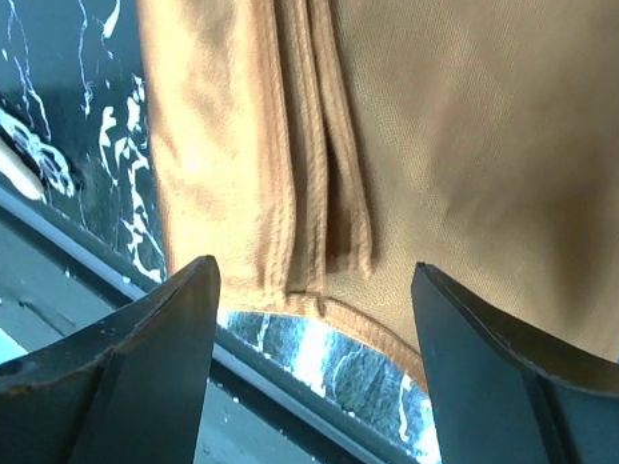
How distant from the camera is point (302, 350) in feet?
0.760

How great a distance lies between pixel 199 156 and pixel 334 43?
68mm

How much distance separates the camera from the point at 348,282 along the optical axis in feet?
0.627

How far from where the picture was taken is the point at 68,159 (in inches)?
10.59

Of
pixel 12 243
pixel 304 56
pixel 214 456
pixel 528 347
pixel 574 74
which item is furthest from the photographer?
pixel 12 243

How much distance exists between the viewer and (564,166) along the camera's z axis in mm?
134

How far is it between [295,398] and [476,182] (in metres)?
0.149

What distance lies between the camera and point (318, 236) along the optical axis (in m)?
0.183

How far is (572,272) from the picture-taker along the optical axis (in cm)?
14.5

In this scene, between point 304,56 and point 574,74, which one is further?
point 304,56

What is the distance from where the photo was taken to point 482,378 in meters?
0.086

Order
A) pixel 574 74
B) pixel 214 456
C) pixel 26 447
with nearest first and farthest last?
pixel 26 447 → pixel 574 74 → pixel 214 456

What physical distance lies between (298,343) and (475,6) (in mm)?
155

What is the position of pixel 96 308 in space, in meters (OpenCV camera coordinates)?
(-0.129, 0.046, 0.320)

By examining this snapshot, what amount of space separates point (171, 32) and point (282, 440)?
0.653ft

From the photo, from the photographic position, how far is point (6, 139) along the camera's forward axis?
29.3 centimetres

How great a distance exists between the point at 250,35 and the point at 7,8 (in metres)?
0.157

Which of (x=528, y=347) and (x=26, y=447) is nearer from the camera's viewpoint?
(x=26, y=447)

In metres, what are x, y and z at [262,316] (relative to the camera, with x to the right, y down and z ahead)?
(-0.021, 0.038, 0.236)

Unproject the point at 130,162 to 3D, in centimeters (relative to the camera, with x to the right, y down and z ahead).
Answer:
(-8.3, -3.2, 24.0)

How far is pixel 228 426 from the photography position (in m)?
0.290

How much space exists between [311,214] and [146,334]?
94 millimetres

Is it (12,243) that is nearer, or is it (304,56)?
(304,56)
